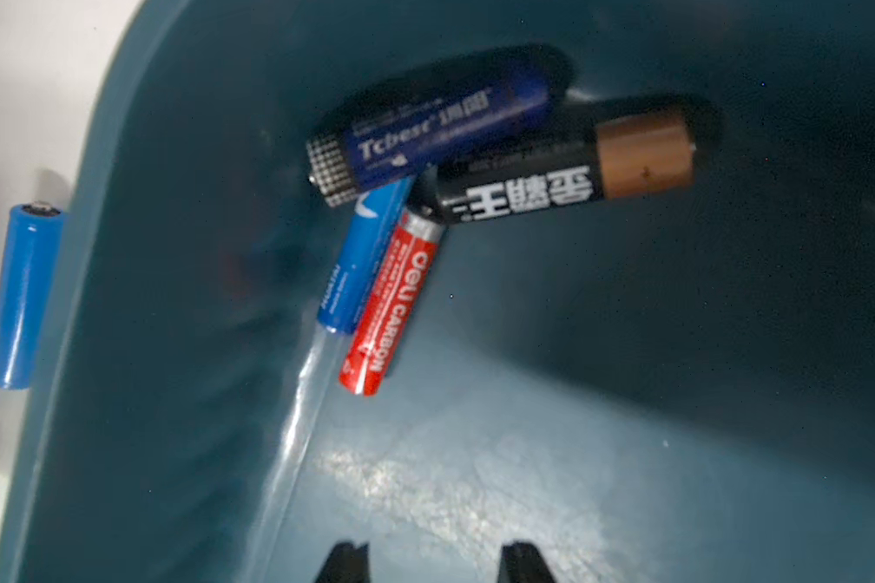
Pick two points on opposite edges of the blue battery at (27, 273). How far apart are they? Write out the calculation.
Real size ≈ 5.4 cm
Edge pixels: (10, 389), (39, 202)
Apparent size = √((39 - 10)² + (389 - 202)²) = 189 px
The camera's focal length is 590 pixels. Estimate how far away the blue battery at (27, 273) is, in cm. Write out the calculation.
Depth = focal length × real size / apparent size = 590 × 5.4 / 189 = 16.9 cm
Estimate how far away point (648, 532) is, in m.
0.129
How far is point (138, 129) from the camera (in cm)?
8.4
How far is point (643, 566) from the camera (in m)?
0.130
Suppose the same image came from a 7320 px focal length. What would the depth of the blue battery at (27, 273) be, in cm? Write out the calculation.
Depth = focal length × real size / apparent size = 7320 × 5.4 / 189 = 209.1 cm
